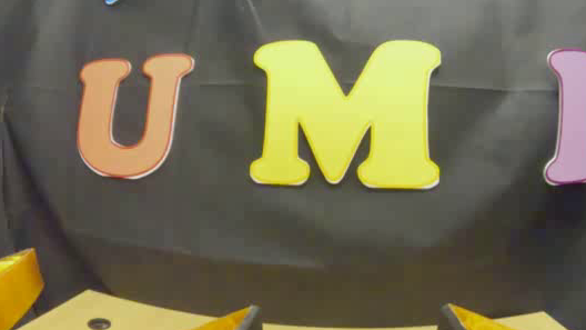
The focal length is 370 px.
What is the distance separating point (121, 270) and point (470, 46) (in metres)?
0.892

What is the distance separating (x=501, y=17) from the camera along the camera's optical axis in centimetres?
56.8

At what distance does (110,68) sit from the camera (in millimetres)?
745

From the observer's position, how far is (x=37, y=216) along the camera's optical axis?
703mm

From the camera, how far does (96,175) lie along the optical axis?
73.3 cm

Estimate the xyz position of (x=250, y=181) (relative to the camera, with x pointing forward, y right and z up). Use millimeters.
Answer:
(658, -77, -32)

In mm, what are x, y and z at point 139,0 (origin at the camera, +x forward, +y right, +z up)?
(733, -376, 438)

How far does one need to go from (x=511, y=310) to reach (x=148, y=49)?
992mm

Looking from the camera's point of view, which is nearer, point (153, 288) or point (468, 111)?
point (468, 111)

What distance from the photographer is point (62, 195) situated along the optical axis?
0.727 metres

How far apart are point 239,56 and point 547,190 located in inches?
25.51

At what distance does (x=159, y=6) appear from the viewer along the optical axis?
2.370 feet

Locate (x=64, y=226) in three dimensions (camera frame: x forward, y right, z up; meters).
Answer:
(0.723, -0.541, -0.149)

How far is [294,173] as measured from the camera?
641 mm

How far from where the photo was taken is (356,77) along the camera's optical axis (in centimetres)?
62.4

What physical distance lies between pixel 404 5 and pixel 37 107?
856mm

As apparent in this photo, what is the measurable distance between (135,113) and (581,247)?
97.5 centimetres

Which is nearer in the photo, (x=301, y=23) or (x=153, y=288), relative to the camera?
(x=301, y=23)

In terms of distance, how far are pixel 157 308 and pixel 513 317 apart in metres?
0.791

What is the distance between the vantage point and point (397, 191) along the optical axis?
1.986 ft

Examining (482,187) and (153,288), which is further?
(153,288)
